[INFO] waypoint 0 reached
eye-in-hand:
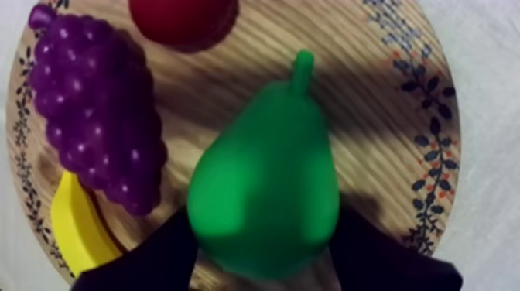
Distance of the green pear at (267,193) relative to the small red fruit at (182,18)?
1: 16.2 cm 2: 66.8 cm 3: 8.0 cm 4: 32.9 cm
3
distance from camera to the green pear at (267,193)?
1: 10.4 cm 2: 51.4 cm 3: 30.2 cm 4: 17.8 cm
1
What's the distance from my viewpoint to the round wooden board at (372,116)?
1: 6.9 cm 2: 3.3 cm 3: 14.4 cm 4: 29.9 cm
3
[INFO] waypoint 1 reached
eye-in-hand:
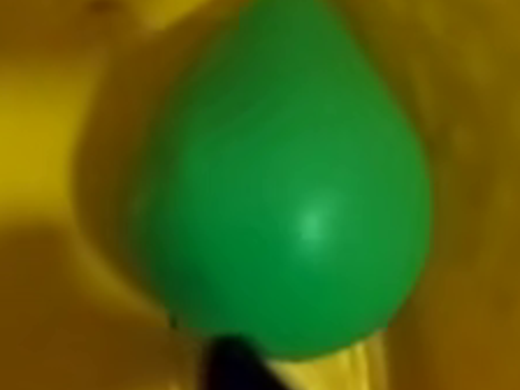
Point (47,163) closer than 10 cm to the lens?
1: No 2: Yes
1
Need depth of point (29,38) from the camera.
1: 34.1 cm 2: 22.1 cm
2
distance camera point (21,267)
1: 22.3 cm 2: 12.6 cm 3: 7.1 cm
1
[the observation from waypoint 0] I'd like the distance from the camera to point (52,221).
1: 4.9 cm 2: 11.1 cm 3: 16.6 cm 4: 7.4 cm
3
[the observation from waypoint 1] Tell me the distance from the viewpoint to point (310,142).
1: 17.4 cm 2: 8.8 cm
1
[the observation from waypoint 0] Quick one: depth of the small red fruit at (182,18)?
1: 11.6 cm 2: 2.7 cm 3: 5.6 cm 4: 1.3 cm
1
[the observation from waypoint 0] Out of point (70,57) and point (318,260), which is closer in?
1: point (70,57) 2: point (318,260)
1
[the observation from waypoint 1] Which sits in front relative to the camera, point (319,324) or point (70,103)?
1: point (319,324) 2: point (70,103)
1
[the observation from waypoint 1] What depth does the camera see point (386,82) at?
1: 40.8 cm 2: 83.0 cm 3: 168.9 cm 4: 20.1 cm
4
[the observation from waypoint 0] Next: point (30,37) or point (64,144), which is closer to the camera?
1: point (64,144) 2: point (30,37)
1
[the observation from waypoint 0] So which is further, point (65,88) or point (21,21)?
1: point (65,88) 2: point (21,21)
2
